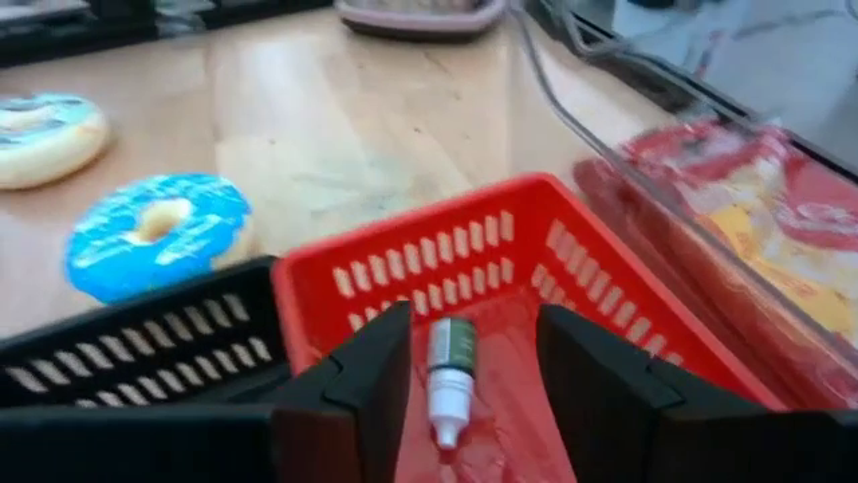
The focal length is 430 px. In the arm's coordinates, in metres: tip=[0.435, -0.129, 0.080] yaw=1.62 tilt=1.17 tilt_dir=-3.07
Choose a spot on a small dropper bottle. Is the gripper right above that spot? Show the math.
Small dropper bottle: at (451, 361)
Spot straight below the gripper: (471, 439)
Gap right in the image: about -0.007 m
Gap up in the image: about 0.020 m
Image right, in the arm's axes = (cos(yaw), sin(yaw)) = (cos(1.62), sin(1.62)) = (-0.049, 0.999)
Image up, in the arm's axes = (-sin(yaw), cos(yaw)) = (-0.999, -0.049)
Move = gap right * image right + gap up * image up = -0.007 * (-0.049, 0.999) + 0.020 * (-0.999, -0.049) = (-0.020, -0.008) m
Goal = tip + move = (0.435, -0.129) + (-0.020, -0.008) = (0.415, -0.137) m
Length of the move = sqrt((-0.020)^2 + (-0.008)^2) = 0.022 m
Lined up (within 0.02 m)? 0.022 >= 0.02, so no
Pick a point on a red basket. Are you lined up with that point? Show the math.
Red basket: at (510, 255)
Spot straight below the gripper: (471, 439)
Gap right in the image: about 0.021 m
Gap up in the image: about 0.067 m
Image right, in the arm's axes = (cos(yaw), sin(yaw)) = (cos(1.62), sin(1.62)) = (-0.049, 0.999)
Image up, in the arm's axes = (-sin(yaw), cos(yaw)) = (-0.999, -0.049)
Move = gap right * image right + gap up * image up = 0.021 * (-0.049, 0.999) + 0.067 * (-0.999, -0.049) = (-0.068, 0.018) m
Goal = tip + move = (0.435, -0.129) + (-0.068, 0.018) = (0.367, -0.111) m
Length of the move = sqrt((-0.068)^2 + 0.018^2) = 0.070 m
Lined up (within 0.02 m)? 0.070 >= 0.02, so no
